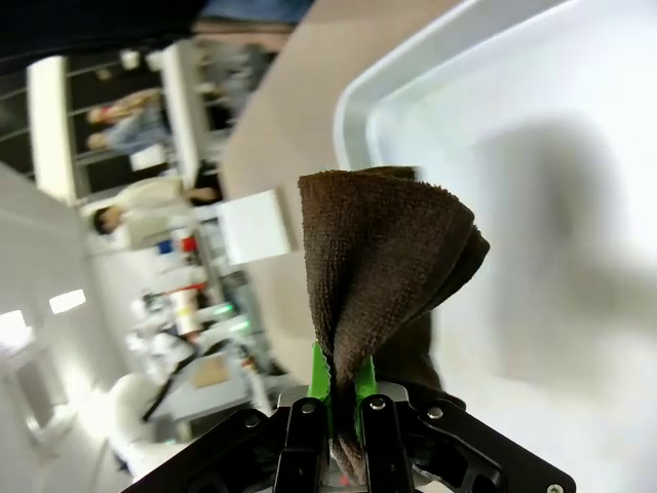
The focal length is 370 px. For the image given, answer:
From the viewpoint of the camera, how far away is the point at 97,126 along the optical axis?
4234 millimetres

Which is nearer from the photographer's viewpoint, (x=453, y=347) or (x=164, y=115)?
(x=453, y=347)

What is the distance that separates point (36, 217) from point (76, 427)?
2.300 m

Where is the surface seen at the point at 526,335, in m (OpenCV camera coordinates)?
(0.129, 0.053, 0.219)

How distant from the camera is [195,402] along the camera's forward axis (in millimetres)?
5010

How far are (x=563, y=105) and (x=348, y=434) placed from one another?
7.12 inches

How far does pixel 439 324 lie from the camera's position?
0.301 m

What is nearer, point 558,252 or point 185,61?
point 558,252

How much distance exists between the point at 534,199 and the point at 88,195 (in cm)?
543.8

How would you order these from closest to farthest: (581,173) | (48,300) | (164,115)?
(581,173), (48,300), (164,115)

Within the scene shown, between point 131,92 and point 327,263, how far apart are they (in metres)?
5.373

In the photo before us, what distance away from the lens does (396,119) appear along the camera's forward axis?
281 mm

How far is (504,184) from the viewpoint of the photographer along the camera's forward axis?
0.207m

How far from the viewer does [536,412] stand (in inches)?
8.63

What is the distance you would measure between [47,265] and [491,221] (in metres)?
4.375

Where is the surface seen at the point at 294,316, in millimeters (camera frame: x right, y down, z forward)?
(-68, 124, 730)

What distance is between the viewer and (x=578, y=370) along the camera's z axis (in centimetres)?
18.3

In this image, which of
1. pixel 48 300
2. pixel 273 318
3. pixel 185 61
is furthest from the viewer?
pixel 48 300

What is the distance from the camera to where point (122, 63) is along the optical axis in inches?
162.82

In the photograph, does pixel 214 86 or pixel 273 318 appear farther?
pixel 214 86

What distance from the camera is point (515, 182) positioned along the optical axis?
19.9 cm

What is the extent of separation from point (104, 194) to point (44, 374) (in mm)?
2829

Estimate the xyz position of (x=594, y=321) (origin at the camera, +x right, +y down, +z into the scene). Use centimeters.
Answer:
(14.7, 3.7, 16.8)
